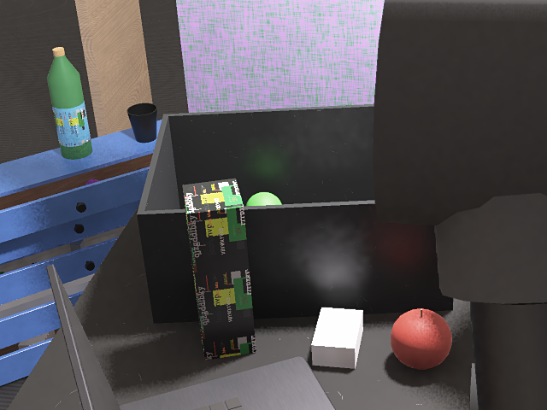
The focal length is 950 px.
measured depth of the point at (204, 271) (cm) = 113.3
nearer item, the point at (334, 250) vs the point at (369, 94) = point at (334, 250)
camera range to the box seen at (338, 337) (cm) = 116.9
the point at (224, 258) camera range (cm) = 112.9
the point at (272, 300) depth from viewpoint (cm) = 125.2
